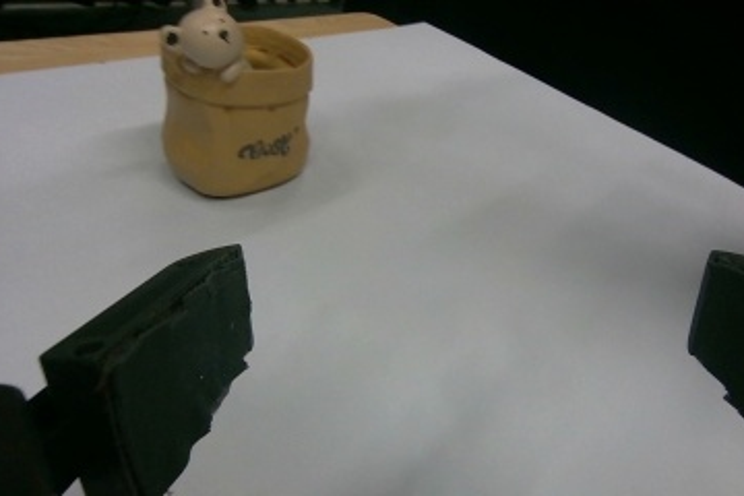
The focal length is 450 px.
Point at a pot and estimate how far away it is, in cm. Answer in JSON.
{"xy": [236, 116], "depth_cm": 23.0}
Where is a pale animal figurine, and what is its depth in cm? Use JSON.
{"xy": [205, 34], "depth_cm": 19.6}
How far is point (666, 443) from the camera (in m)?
0.213
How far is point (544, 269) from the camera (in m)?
0.286
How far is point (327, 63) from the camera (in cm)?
43.9
